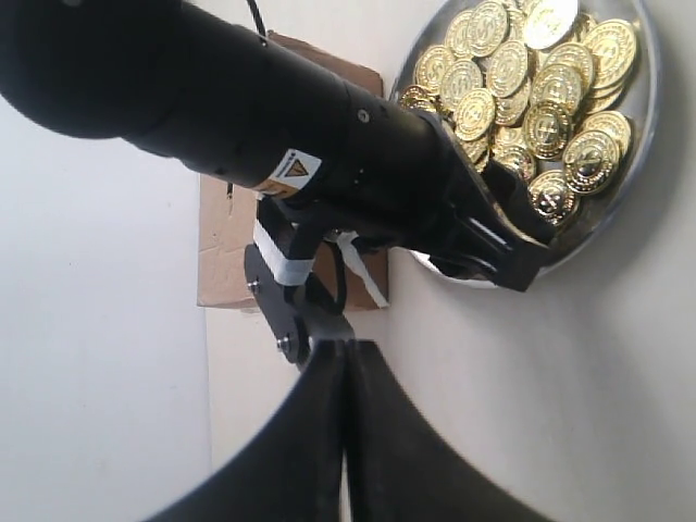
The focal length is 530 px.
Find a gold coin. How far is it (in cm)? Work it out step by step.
Pixel: (593, 154)
Edges: (591, 131), (591, 193)
Apparent size = 193 - 131 = 62 px
Real size ≈ 3.3 cm
Depth = focal length × real size / apparent size = 530 × 3.3 / 62 = 28.2 cm
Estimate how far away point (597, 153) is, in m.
0.278
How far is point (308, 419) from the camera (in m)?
0.082
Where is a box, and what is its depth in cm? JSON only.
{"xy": [228, 207], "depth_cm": 42.0}
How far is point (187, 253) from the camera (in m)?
0.750
